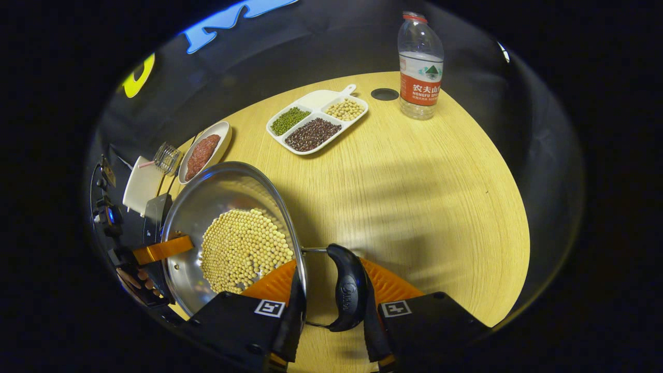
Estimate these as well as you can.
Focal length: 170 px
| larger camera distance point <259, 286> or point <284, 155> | point <284, 155> |
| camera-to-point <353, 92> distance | 11.8 inches |
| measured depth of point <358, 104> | 9.8 inches |
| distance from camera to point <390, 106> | 9.8 inches |
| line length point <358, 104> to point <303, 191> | 7.5 inches |
